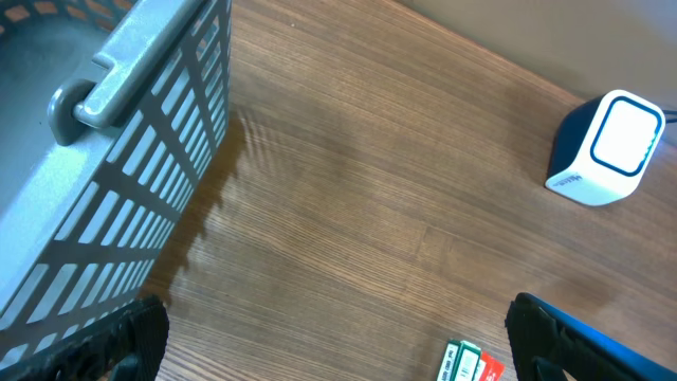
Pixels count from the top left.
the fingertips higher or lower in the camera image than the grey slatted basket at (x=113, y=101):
lower
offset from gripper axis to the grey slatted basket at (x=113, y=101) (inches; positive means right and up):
(-2.7, 2.0)
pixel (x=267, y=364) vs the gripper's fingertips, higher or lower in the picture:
lower
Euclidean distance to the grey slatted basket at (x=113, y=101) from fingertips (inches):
3.6
